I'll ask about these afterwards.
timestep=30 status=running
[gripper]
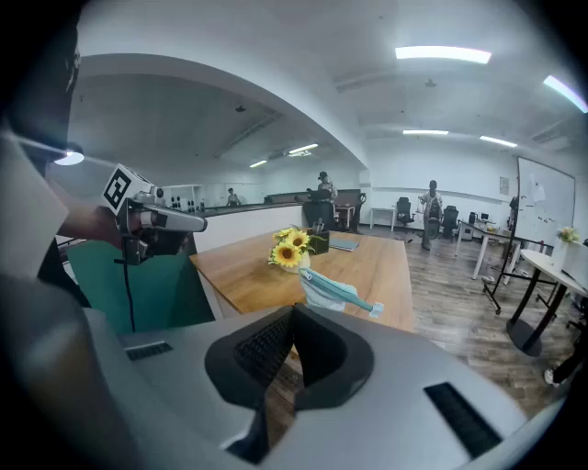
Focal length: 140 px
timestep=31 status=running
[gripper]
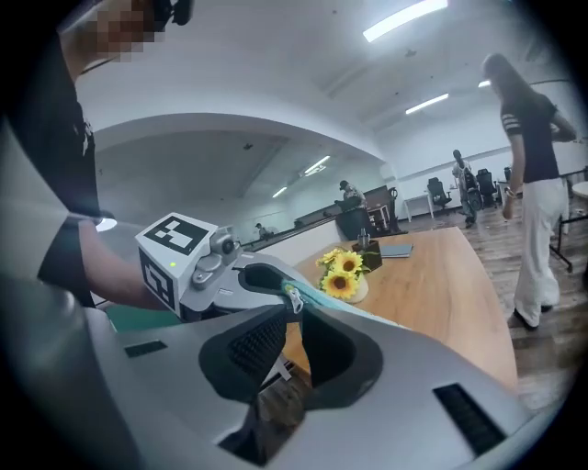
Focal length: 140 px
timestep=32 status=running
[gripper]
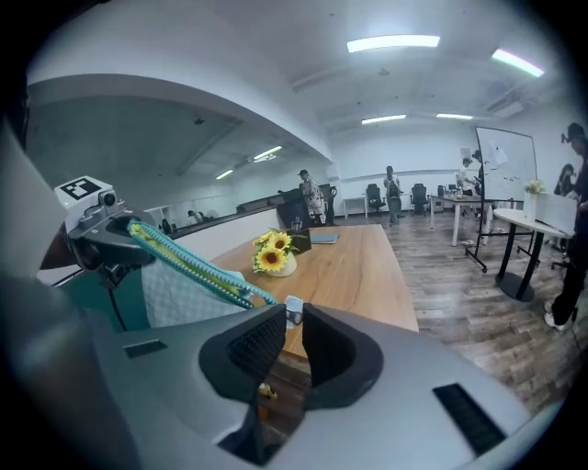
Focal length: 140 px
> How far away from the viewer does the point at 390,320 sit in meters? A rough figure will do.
0.25 meters
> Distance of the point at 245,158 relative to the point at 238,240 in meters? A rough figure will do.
4.46 meters
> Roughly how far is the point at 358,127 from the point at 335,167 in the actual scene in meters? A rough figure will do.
1.62 meters
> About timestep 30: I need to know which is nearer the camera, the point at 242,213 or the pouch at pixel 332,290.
The pouch at pixel 332,290
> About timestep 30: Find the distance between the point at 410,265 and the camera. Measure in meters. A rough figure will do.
1.98 meters
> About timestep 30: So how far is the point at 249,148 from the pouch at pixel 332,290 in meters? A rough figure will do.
5.29 meters
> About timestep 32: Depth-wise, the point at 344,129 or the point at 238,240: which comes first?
The point at 238,240
